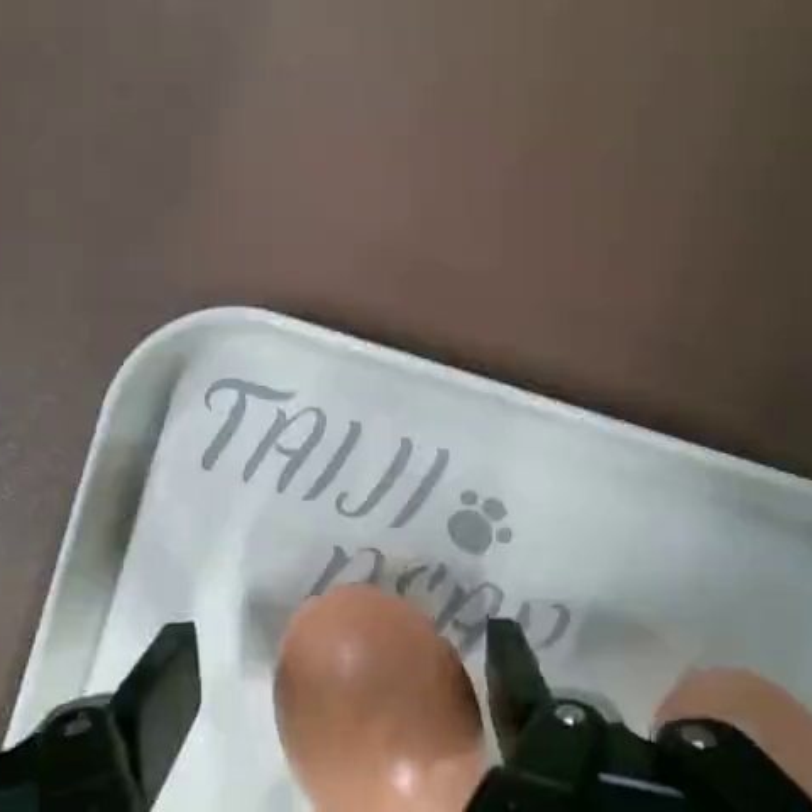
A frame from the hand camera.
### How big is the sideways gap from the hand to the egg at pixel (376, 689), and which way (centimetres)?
Approximately 0.7 centimeters to the right.

